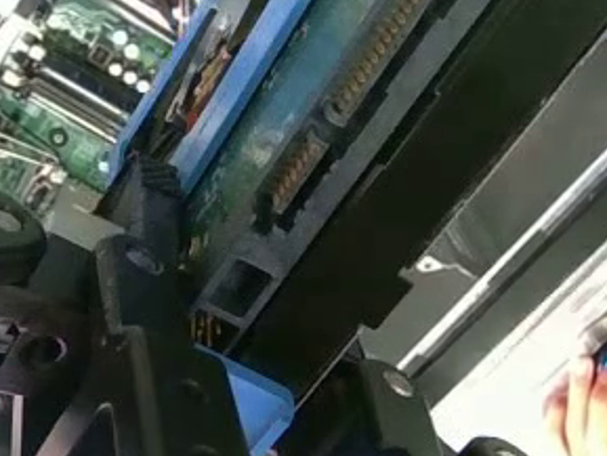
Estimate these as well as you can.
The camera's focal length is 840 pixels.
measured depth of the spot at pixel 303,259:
11.7 cm.
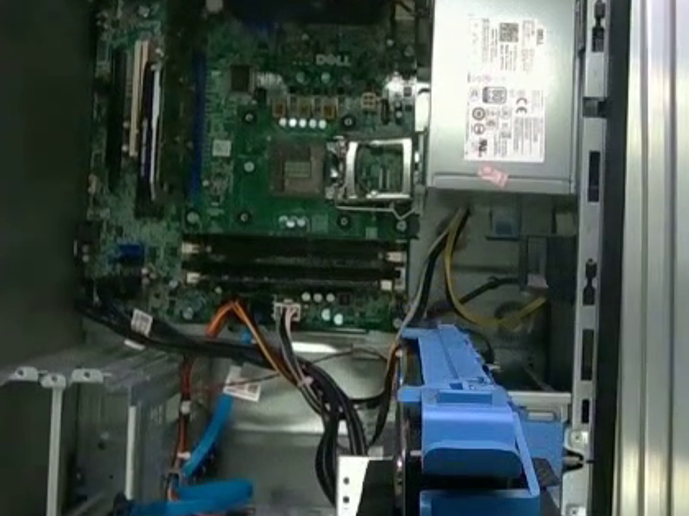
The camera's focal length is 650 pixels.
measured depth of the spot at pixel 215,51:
49.6 cm.
